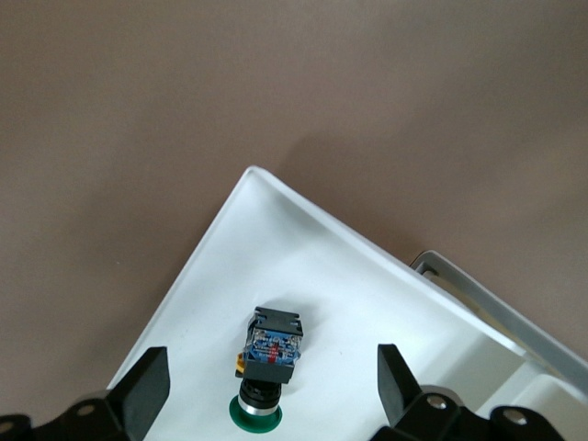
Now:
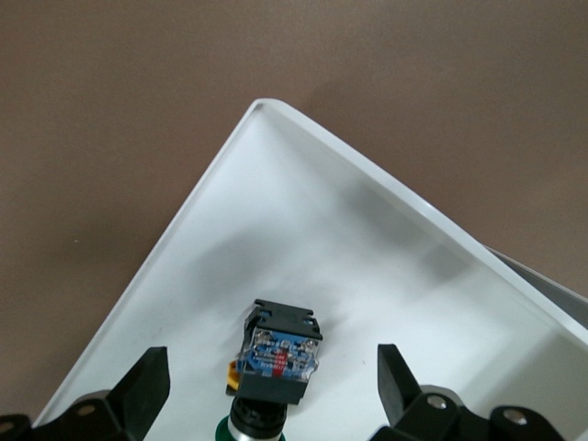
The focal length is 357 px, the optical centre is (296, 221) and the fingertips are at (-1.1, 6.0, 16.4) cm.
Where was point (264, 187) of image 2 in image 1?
[258, 227]
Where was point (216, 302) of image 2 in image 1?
[225, 310]
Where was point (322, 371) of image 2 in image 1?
[309, 359]
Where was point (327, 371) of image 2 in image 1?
[312, 359]
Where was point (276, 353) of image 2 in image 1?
[269, 346]
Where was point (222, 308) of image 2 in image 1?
[230, 314]
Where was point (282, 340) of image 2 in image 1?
[273, 336]
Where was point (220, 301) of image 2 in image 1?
[229, 309]
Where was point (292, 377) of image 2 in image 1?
[282, 363]
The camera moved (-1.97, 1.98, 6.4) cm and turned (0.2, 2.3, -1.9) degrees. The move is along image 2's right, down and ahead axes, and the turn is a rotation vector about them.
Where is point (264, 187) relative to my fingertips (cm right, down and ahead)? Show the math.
Same point in image 1: (258, 227)
Lens distortion: small
With the camera's turn undone = (258, 227) rotated by (-0.2, -2.3, 1.9) degrees = (243, 227)
Shift in y = 227 - 187 = 40 px
Pixels from centre = 227 - 221 = 6 px
Depth = (focal length × move down - pixels from centre × move ahead) / shift = (357 × 1.98 - 6 × 6.4) / 40 = (706.86 - 38.4) / 40 = 668.46 / 40 = 16.7 cm
Right of the camera = (x - centre x) × depth / focal length = (264 - 296) × 16.7 / 357 = -1.5 cm
Down from the camera = (y - centre y) × depth / focal length = (187 - 221) × 16.7 / 357 = -1.6 cm
Offset = (right, down, depth) - fingertips = (-1.5, -1.6, 16.7) - (-1.1, 6.0, 16.4) = (-0.4, -7.6, 0.3) cm
Would the fingertips close on that exact spot? no
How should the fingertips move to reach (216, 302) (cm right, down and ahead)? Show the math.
Same point in image 1: (225, 310)
Lens distortion: small
With the camera's turn undone = (225, 310) rotated by (-0.2, -2.3, 1.9) degrees = (207, 309)
Shift in x = 207 - 216 = -9 px, too small to triangulate
Depth by eye ≈ 18.5 cm
Right of the camera = (x - centre x) × depth / focal length = (216 - 296) × 18.5 / 357 = -4.1 cm
Down from the camera = (y - centre y) × depth / focal length = (302 - 221) × 18.5 / 357 = 4.2 cm
Offset = (right, down, depth) - fingertips = (-4.1, 4.2, 18.5) - (-1.1, 6.0, 16.4) = (-3.0, -1.8, 2.1) cm
Would the fingertips close on that exact spot? no
